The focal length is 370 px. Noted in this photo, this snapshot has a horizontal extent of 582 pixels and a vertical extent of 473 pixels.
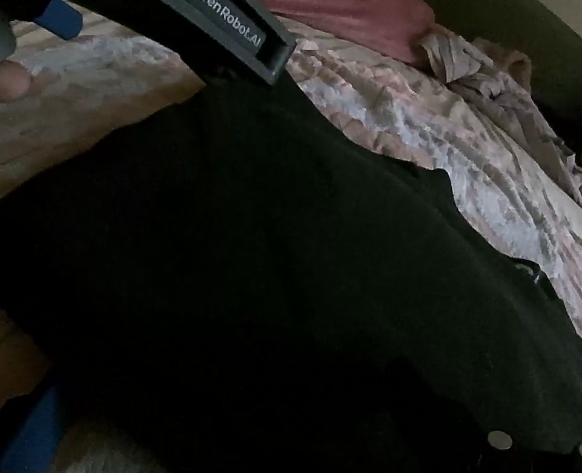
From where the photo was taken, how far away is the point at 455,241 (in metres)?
0.192

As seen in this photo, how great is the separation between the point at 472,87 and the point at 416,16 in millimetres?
248

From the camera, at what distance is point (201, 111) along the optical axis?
17.2 centimetres

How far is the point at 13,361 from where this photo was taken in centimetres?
8.5

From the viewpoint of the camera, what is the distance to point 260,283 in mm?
117

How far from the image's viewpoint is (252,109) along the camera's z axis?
0.620 feet

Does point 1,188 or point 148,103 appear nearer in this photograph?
point 1,188

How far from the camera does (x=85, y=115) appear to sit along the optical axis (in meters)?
0.180

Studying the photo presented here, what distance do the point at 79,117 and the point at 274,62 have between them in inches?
5.43

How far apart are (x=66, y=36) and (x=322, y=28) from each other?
0.649 m

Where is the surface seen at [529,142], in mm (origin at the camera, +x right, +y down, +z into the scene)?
(582, -230, 743)

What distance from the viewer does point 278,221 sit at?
13.7 cm

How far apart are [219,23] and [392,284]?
112mm

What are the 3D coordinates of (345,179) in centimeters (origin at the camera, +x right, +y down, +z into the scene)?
(2.6, -2.7, 17.3)

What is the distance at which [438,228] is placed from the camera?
0.626ft

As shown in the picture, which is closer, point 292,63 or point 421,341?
point 421,341

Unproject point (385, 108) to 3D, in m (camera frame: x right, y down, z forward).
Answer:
(0.105, -0.138, 0.379)

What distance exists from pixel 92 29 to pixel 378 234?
0.325 metres

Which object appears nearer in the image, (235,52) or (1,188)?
(235,52)

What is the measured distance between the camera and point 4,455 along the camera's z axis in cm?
4.9

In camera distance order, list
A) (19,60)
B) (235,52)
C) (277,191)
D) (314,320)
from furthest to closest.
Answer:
(19,60), (277,191), (314,320), (235,52)

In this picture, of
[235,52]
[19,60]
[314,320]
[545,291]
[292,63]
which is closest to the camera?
[235,52]

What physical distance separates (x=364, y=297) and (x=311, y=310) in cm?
2.5
